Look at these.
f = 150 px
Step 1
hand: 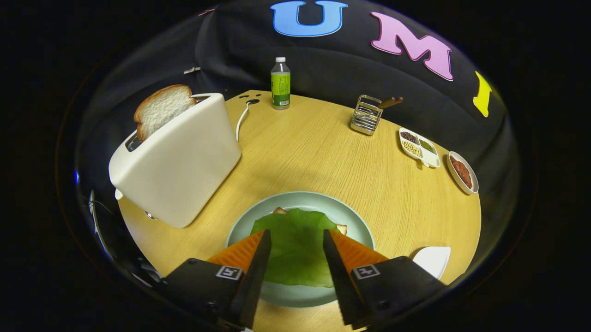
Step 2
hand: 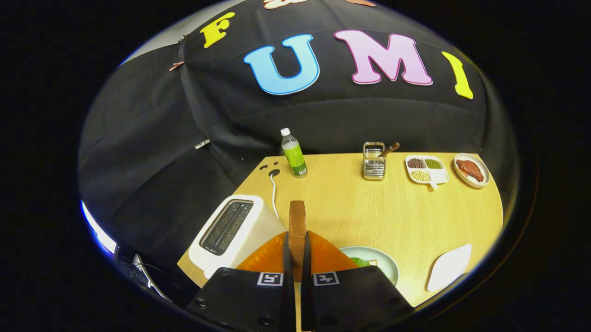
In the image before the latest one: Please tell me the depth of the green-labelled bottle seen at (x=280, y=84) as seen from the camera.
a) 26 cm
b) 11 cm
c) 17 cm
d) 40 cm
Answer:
d
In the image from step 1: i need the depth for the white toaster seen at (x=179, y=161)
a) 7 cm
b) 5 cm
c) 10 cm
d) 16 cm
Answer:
d
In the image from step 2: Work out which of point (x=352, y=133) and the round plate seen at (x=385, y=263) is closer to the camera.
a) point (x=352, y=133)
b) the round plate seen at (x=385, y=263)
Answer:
b
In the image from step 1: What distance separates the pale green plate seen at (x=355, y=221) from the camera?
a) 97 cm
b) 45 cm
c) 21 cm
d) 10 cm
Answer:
c
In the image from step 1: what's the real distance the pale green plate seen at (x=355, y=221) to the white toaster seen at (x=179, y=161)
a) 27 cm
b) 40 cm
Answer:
a
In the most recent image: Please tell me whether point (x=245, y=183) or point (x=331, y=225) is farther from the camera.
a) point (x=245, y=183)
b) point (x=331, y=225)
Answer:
a
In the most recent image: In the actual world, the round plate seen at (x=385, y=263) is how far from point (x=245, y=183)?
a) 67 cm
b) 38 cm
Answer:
a
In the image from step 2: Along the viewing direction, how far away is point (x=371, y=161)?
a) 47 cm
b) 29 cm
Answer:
a
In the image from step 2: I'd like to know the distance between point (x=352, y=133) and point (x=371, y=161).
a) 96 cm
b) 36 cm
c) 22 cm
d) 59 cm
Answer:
c
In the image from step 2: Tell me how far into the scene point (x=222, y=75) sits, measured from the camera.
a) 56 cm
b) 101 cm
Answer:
a
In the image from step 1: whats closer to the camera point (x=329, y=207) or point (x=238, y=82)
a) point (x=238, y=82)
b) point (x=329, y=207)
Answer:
b
